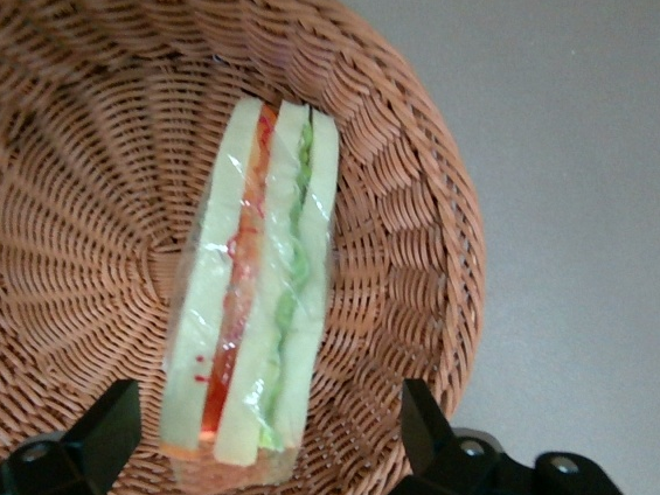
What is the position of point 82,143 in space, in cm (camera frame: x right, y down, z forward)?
(-12.7, -5.3, 22.7)

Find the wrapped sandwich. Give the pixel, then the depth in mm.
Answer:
(256,287), 152 mm

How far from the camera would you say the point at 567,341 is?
0.262 metres

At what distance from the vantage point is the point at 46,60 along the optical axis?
207 mm

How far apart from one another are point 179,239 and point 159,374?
8.2 centimetres

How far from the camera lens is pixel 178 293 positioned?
0.724 feet

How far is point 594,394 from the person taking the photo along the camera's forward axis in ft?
0.881

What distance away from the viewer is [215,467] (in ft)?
0.460

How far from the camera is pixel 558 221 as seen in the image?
0.811 feet

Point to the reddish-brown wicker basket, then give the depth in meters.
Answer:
(48, 194), 0.234 meters

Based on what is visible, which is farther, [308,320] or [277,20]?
[277,20]

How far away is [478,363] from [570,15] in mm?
190

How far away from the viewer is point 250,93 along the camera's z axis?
0.222 metres

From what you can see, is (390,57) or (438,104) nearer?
(390,57)

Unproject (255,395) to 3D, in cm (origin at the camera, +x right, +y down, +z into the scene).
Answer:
(-2.3, 4.5, 13.7)

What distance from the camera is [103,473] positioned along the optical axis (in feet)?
0.410

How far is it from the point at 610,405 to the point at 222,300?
248 millimetres

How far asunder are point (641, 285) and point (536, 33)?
0.149 meters

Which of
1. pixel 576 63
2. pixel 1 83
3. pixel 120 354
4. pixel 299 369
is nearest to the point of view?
pixel 299 369
